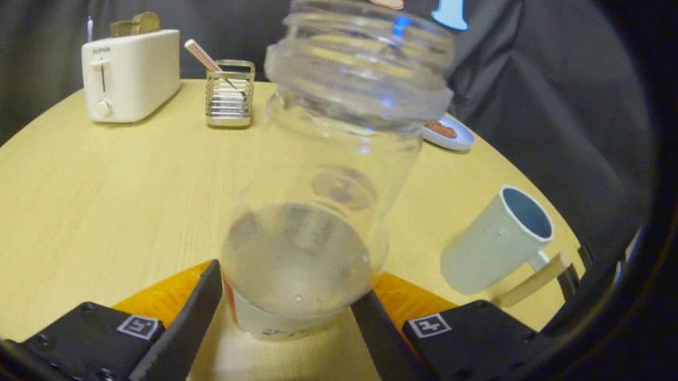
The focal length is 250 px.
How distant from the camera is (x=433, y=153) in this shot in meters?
0.468

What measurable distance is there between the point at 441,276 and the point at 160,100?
490mm

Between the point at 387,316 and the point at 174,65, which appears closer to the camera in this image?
the point at 387,316

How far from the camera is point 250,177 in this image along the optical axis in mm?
275

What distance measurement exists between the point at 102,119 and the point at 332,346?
43.9cm

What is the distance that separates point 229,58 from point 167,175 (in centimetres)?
57.1

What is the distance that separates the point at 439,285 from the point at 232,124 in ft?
1.168

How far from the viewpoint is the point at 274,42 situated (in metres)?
0.602

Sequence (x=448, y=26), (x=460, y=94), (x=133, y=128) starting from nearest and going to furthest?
(x=133, y=128) < (x=448, y=26) < (x=460, y=94)

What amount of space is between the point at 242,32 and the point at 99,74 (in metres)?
0.499

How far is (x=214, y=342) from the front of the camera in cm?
12.7

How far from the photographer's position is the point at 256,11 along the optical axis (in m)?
0.511

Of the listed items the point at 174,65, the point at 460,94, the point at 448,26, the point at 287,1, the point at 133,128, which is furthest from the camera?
the point at 460,94

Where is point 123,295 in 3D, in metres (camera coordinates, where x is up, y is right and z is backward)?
(-0.099, -0.153, -0.121)

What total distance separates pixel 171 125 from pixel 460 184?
1.552 ft

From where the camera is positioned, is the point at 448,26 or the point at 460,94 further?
the point at 460,94

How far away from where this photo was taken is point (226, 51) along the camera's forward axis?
0.570 metres

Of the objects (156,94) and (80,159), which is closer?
(80,159)

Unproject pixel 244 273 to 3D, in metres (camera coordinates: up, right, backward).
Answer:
(-0.040, -0.037, -0.094)

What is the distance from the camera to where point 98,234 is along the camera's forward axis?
145 mm

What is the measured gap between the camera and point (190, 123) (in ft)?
1.061

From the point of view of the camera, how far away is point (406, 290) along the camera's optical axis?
0.117 meters

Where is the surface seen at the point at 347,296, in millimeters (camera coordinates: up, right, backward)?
(-52, 5, -100)
